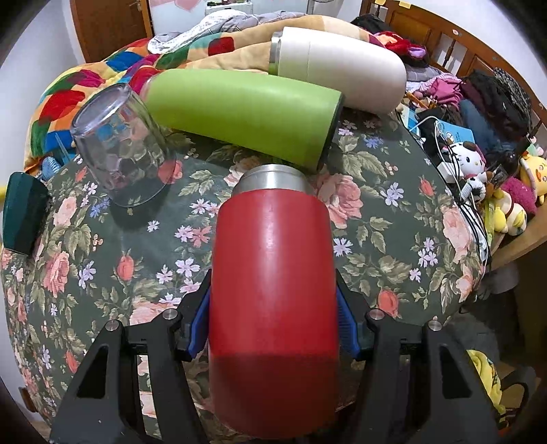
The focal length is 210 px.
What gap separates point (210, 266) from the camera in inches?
5.24

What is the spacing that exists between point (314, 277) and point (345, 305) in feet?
0.068

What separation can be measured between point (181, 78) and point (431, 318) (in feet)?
0.933

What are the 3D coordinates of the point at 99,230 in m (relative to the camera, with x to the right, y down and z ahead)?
(-0.155, 0.009, 0.138)

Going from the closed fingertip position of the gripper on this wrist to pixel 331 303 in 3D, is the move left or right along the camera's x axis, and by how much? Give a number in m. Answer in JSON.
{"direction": "right", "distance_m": 0.024}

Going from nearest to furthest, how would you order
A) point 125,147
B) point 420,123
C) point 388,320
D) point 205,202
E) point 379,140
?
point 388,320, point 125,147, point 205,202, point 379,140, point 420,123

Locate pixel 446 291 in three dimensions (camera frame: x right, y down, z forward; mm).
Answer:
(148, 62, 127)

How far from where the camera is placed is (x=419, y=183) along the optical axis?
0.172 metres

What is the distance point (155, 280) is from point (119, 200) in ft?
0.256

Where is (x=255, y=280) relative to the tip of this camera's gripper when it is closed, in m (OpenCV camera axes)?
(-0.007, -0.012, -0.055)

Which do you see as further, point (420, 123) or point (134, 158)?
point (420, 123)

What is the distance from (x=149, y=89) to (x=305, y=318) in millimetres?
207

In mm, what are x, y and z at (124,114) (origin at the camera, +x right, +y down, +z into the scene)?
(-97, -68, 98)

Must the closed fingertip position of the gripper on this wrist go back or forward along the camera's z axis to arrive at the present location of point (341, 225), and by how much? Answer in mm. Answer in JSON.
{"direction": "forward", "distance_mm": 18}

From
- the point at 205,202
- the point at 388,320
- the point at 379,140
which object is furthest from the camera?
the point at 379,140

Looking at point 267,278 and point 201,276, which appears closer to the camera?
point 267,278

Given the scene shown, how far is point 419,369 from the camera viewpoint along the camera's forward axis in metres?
0.048

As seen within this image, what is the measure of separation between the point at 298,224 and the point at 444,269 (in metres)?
0.154

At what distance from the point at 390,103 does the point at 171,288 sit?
25.8 cm

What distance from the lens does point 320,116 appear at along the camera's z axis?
0.116m

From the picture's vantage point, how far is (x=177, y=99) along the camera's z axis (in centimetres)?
13.6

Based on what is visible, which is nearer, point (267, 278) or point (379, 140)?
point (267, 278)

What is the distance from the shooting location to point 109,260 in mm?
129

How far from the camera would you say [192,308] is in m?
0.078

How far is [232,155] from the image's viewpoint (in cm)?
17.1

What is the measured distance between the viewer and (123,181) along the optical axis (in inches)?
4.95

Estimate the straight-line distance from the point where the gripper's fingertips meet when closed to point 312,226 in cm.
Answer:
5.4
